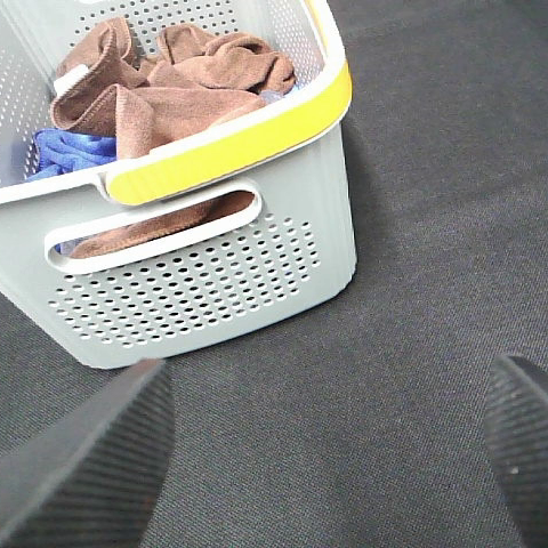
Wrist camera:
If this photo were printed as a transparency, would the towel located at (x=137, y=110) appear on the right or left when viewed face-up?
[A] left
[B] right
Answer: [A]
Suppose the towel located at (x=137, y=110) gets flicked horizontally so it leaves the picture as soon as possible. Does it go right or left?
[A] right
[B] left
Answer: [B]
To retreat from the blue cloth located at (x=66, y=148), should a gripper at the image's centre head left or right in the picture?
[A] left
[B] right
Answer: [B]
